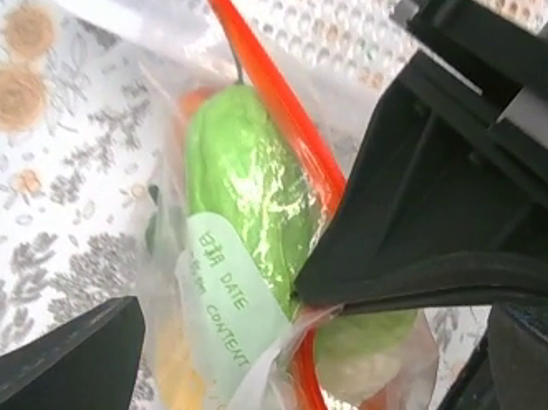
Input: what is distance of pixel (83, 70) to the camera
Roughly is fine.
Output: 0.41 metres
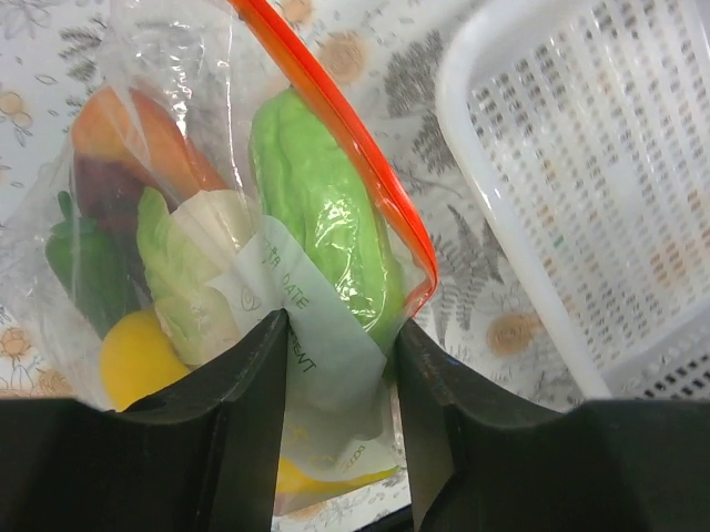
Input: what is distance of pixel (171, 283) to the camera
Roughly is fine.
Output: 0.17 metres
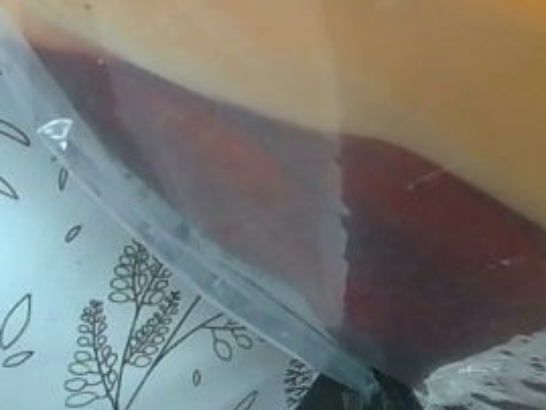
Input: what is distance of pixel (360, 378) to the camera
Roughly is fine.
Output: 0.13 metres
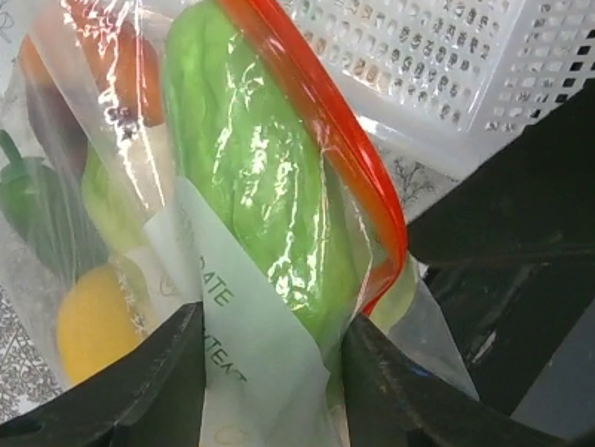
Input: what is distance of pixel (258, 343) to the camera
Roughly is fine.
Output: 0.13 metres
